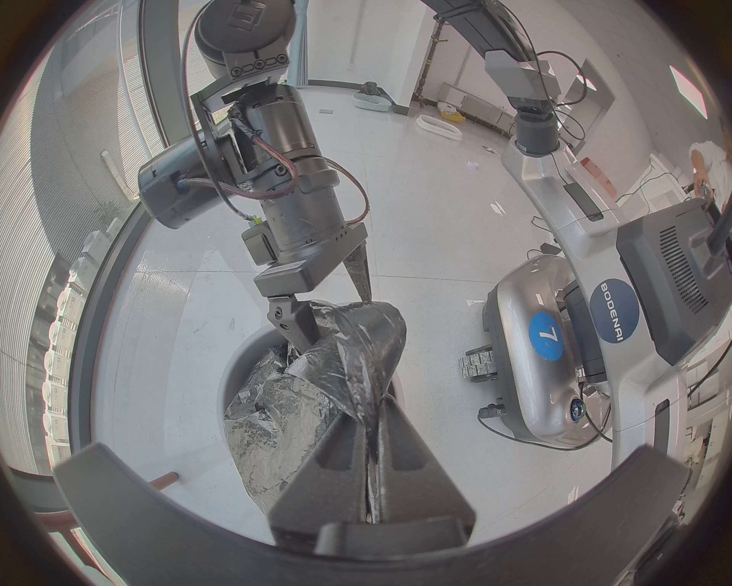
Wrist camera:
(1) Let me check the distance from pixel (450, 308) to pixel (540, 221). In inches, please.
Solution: 47.8 in
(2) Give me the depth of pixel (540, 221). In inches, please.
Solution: 41.4 in
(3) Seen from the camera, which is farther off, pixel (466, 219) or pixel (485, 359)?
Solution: pixel (466, 219)
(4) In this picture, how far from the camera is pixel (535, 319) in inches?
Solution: 12.5 in
